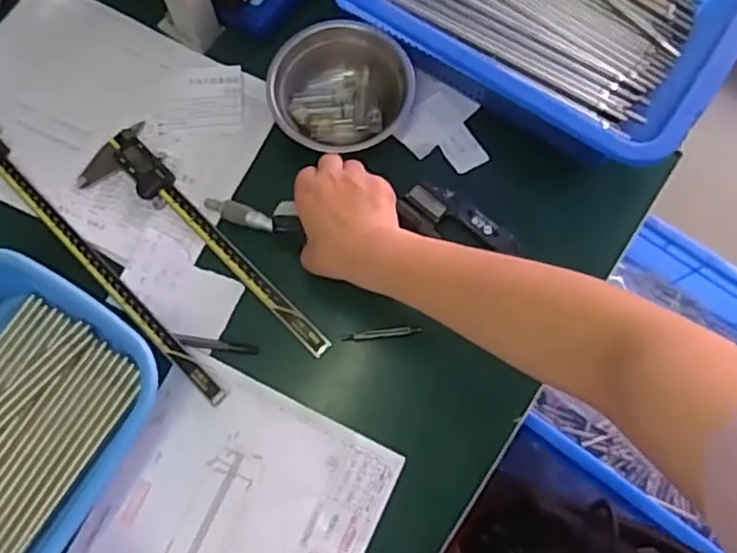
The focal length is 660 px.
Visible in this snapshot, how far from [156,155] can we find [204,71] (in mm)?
93

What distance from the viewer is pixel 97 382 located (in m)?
0.56

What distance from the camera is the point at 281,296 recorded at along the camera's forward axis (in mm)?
574

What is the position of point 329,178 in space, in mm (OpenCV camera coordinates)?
(-30, -75, 497)

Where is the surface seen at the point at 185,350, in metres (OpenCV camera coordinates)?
(-0.157, 0.062, 0.563)

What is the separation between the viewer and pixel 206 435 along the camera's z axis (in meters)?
0.55

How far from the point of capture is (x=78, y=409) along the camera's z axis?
560mm

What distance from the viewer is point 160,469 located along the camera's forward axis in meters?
0.55

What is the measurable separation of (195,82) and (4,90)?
0.616ft

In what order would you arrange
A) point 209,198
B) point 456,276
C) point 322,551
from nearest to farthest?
point 456,276, point 322,551, point 209,198

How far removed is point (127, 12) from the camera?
0.64 m

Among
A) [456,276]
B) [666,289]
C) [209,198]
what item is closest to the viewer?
[456,276]

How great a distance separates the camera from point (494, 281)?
377 millimetres

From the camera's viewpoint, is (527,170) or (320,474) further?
(527,170)

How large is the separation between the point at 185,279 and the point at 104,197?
0.11m

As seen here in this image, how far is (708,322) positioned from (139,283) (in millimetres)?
717

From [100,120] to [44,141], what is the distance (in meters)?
0.06

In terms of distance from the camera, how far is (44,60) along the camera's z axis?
0.63 m

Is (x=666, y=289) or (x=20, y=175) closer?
(x=20, y=175)

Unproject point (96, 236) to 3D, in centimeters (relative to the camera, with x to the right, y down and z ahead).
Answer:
(-24.7, -3.7, 58.6)

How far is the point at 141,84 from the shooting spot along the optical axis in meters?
0.62

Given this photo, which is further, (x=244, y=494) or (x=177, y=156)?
(x=177, y=156)

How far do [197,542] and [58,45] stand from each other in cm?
48.1
